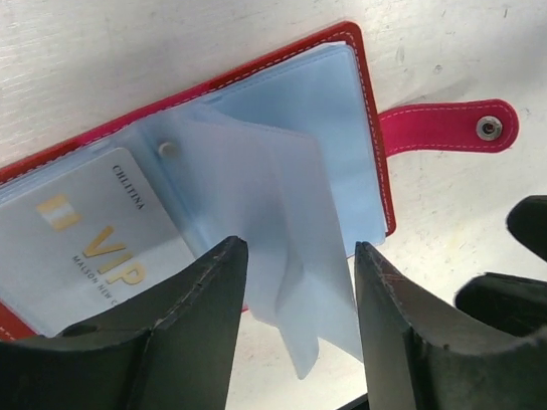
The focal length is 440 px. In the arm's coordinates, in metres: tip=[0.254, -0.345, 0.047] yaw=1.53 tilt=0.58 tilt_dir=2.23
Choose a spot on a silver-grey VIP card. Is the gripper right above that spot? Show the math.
Silver-grey VIP card: at (74, 244)
Going straight down, the gripper lands at: (297, 248)
Error right in the picture ≈ -0.068 m
Error up in the picture ≈ 0.004 m
Picture right, in the arm's axes = (cos(yaw), sin(yaw)) = (cos(1.53), sin(1.53)) = (0.041, 0.999)
Picture up, in the arm's axes = (-sin(yaw), cos(yaw)) = (-0.999, 0.041)
Move = error right · picture right + error up · picture up = -0.068 · (0.041, 0.999) + 0.004 · (-0.999, 0.041) = (-0.007, -0.068) m
Target = tip + move = (0.254, -0.345) + (-0.007, -0.068) = (0.247, -0.413) m
Length of the move = √((-0.007)² + (-0.068)²) = 0.068 m
Lined up (within 0.02 m)? 0.068 ≥ 0.02, so no
